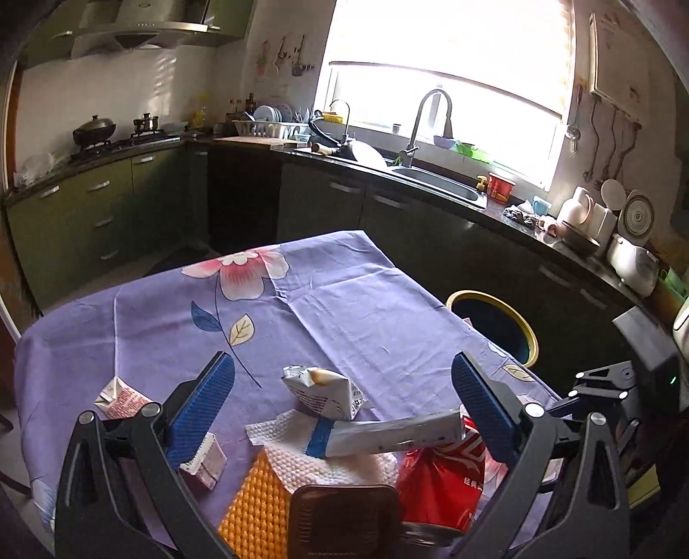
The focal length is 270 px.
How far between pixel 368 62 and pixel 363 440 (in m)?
1.72

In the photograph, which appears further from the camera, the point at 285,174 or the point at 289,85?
the point at 289,85

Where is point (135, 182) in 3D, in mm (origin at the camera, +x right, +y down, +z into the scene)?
(-1217, -589, 1124)

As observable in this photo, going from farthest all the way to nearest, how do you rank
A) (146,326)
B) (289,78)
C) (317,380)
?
(289,78) > (146,326) > (317,380)

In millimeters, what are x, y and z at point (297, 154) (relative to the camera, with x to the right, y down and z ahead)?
(-179, -512, 968)

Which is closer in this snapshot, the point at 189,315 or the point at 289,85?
the point at 189,315

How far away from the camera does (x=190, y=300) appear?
306 millimetres

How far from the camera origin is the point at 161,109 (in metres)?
1.34

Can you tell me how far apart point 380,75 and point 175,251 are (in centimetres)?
175.1

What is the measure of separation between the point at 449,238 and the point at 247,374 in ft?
2.44

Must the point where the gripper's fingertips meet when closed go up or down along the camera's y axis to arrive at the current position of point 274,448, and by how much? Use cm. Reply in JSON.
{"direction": "down", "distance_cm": 9.7}

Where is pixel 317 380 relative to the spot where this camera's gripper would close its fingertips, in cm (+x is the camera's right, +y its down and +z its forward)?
(-2.1, 5.0, 8.6)

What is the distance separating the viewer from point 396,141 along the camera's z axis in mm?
1263

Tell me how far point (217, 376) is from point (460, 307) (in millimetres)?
553

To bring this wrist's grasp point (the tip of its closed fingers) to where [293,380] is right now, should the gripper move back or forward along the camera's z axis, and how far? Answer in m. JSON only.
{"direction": "forward", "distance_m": 0.083}

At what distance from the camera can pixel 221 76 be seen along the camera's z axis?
148.5cm

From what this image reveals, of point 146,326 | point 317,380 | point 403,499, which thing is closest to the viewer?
point 403,499

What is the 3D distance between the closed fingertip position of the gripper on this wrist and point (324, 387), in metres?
0.10

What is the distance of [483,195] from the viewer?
1.00 m

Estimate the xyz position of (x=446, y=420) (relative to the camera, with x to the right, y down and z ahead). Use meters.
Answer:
(0.068, 0.091, 0.147)

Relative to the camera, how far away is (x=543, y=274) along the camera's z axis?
2.169 feet

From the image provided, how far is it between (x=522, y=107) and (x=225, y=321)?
1.52 m

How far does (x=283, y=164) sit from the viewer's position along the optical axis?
1.01 metres

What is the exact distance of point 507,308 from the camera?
1.743 ft

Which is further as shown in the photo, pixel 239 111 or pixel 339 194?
pixel 239 111

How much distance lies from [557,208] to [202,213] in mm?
2005

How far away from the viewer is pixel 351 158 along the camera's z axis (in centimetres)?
100.4
